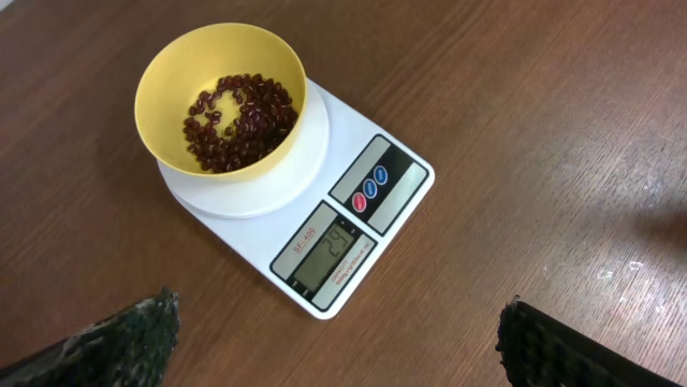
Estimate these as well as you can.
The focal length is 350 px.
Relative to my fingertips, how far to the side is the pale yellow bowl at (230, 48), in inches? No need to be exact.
3 inches left
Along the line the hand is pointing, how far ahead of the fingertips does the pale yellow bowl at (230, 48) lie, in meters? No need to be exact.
approximately 0.22 meters
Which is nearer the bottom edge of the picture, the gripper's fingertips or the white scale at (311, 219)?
the gripper's fingertips
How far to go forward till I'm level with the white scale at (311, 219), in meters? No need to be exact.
approximately 0.17 meters
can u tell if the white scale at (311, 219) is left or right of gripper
left
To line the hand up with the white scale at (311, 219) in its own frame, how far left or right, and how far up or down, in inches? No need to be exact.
1 inch left, 3 inches down
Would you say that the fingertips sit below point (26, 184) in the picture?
yes
